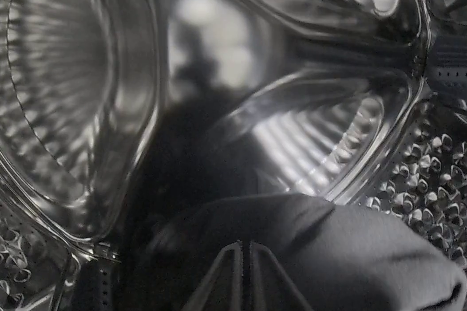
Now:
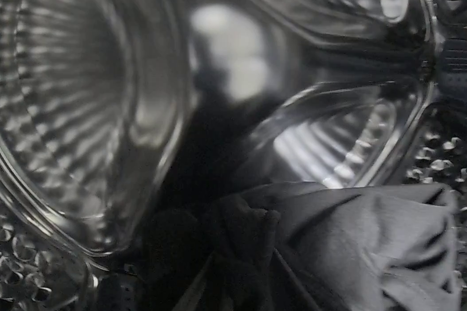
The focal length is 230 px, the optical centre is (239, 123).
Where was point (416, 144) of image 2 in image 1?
[405, 141]
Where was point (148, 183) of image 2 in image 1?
[127, 169]
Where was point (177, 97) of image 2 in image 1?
[154, 85]
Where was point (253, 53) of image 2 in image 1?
[238, 43]
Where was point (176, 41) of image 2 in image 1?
[156, 31]
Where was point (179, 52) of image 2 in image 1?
[158, 42]
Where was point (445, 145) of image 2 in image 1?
[434, 142]
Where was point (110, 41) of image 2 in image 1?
[97, 30]
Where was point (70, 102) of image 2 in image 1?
[60, 89]
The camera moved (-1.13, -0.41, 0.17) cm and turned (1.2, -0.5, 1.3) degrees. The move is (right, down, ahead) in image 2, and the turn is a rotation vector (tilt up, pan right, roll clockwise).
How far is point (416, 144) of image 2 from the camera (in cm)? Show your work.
Same point in image 1: (405, 141)
Lens distortion: too large to triangulate
Estimated depth ≈ 23.9 cm
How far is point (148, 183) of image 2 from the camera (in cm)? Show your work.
Same point in image 1: (127, 169)
Lens distortion: too large to triangulate
Estimated depth ≈ 17.0 cm
